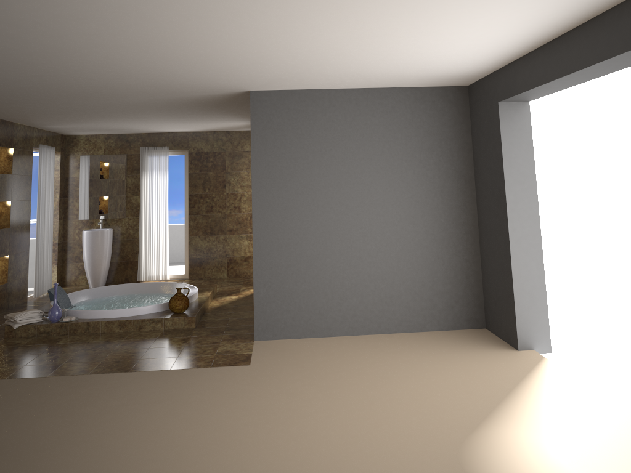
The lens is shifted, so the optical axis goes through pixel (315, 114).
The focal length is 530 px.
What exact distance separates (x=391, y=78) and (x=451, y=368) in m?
2.58

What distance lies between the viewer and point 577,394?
3.68m

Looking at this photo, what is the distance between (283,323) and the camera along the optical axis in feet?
17.3

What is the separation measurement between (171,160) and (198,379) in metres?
20.8

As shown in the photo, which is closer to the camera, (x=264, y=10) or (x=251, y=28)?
(x=264, y=10)

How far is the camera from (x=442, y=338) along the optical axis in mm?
5102

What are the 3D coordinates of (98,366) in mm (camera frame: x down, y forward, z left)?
(2188, 4610, 1880)

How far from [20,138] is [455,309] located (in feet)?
20.3

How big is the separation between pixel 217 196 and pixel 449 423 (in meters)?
6.37

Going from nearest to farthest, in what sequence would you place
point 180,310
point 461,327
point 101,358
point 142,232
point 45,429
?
point 45,429, point 101,358, point 461,327, point 180,310, point 142,232

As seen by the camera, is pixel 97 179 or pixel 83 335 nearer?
pixel 83 335

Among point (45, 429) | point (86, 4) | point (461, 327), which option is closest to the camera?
point (86, 4)

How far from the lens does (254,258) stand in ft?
17.5

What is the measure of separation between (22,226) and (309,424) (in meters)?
5.82

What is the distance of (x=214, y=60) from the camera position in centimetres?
421

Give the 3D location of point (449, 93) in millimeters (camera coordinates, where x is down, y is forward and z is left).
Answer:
(-216, 5701, -1435)

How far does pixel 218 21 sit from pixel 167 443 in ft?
8.34

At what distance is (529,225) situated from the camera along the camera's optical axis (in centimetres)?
481

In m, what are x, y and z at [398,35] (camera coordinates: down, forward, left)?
(-0.54, 3.69, -0.57)

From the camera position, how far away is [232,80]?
5016 millimetres

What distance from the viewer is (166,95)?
566 cm

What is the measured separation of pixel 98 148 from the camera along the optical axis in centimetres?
911

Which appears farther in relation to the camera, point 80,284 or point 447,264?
point 80,284
